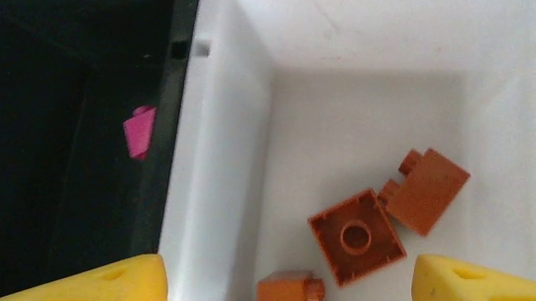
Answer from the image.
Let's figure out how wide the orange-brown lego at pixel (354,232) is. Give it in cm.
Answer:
Approximately 3 cm.
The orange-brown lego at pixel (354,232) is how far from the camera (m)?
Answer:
0.17 m.
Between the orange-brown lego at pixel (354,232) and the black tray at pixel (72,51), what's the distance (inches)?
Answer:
About 7 in apart.
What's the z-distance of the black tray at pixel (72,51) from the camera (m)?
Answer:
Roughly 0.22 m from the viewpoint.
